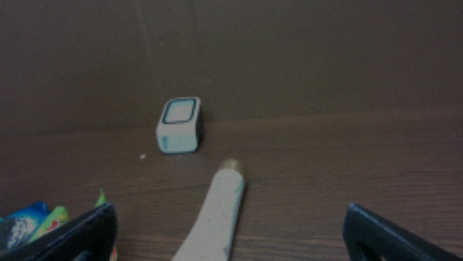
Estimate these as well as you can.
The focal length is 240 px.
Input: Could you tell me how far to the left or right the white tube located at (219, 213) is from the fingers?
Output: Close to 1.4cm to the left.
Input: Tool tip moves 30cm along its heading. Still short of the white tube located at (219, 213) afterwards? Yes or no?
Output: No
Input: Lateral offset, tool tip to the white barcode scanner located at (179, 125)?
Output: Maybe 10.9cm to the left.
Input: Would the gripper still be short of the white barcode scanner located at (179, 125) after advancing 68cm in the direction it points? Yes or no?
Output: No
